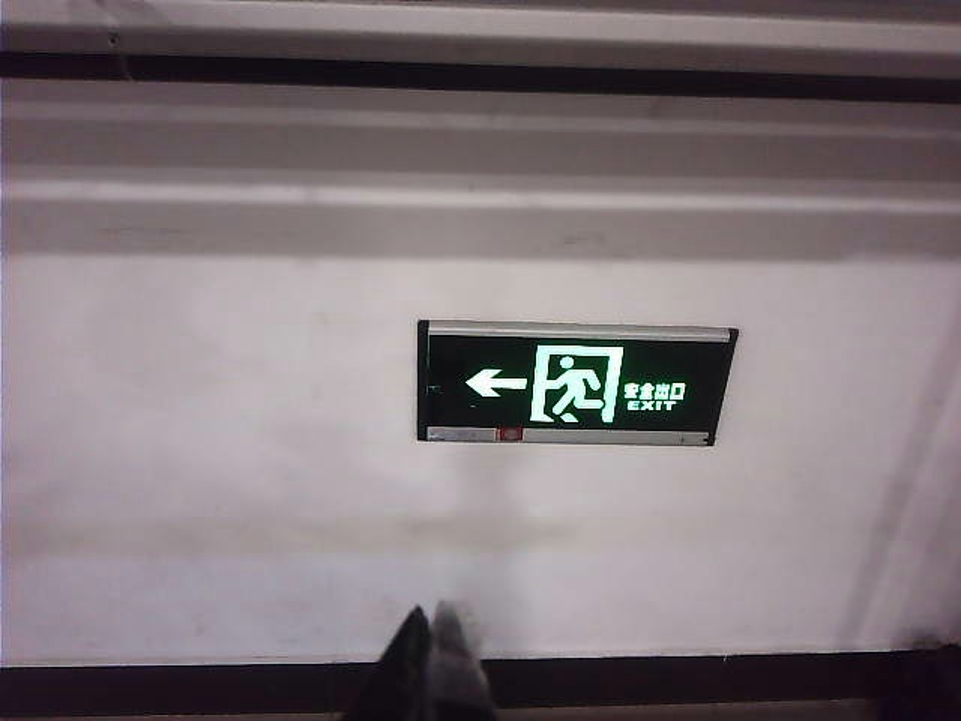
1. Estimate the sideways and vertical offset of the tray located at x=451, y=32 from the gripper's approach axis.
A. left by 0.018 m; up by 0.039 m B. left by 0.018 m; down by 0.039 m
A. left by 0.018 m; up by 0.039 m
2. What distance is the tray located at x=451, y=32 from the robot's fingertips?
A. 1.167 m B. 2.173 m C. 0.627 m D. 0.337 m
D. 0.337 m
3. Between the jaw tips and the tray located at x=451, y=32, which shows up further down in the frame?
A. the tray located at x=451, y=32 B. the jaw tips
B. the jaw tips
